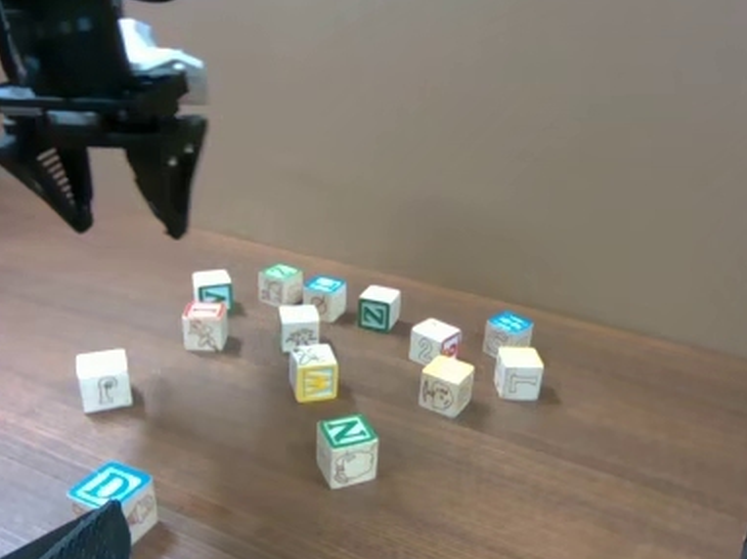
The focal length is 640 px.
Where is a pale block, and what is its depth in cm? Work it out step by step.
Position in the image: (118, 483)
Edges: (83, 480), (157, 517)
Apparent span = √((157 − 83)² + (517 − 480)²) = 83 px
True span ≈ 4.2 cm
Distance = focal length × true span ÷ apparent span = 640 × 4.2 ÷ 83 = 32.4 cm
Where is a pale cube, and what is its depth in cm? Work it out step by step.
Position in the image: (313, 362)
Edges: (313, 344), (313, 399)
Apparent span = 399 − 344 = 55 px
True span ≈ 3.9 cm
Distance = focal length × true span ÷ apparent span = 640 × 3.9 ÷ 55 = 45.4 cm
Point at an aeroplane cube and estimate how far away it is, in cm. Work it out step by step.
Position in the image: (349, 440)
Edges: (348, 417), (348, 485)
Apparent span = 485 − 417 = 68 px
True span ≈ 4.1 cm
Distance = focal length × true span ÷ apparent span = 640 × 4.1 ÷ 68 = 38.6 cm
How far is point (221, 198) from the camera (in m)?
0.76
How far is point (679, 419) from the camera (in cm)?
48.2
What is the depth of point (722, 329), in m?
0.59
